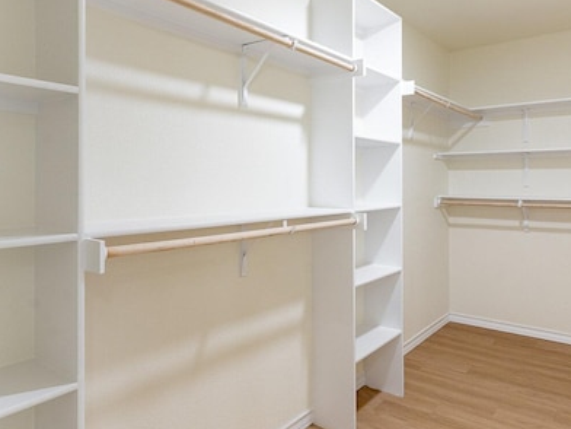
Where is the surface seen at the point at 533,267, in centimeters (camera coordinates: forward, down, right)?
(384, 43, 207)

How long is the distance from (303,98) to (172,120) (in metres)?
0.86

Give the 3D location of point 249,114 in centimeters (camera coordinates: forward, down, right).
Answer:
(206, -46, -16)

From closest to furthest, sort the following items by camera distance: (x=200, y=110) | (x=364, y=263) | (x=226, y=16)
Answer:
(x=226, y=16) < (x=200, y=110) < (x=364, y=263)

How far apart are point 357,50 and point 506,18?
4.52 ft

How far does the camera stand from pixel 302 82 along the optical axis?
2.34m

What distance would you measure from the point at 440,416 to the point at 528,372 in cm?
96

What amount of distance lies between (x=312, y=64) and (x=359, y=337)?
1.59m

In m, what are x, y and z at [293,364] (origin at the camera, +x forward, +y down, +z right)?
(2.42, 0.76, 0.04)

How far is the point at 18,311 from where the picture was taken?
1.31m

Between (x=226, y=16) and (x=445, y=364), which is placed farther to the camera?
(x=445, y=364)

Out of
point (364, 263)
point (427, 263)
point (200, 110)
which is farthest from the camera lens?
point (427, 263)

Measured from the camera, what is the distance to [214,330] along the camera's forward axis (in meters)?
1.97

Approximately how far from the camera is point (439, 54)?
3.96 m

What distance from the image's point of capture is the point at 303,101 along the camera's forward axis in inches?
93.0

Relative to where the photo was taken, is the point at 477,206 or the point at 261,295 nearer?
the point at 261,295

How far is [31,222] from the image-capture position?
4.34 feet

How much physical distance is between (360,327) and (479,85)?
252cm

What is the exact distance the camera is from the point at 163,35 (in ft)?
5.51

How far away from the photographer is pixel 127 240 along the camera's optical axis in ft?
5.28

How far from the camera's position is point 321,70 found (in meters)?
2.27

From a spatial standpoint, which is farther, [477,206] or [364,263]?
[477,206]

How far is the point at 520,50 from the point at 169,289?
3593mm
